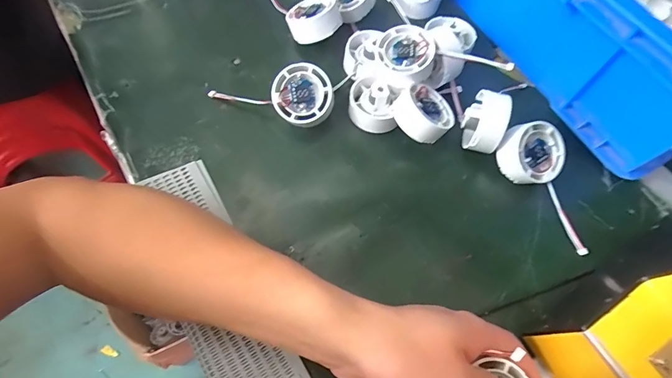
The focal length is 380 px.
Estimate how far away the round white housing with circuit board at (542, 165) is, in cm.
33.3
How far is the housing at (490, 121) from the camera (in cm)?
34.8
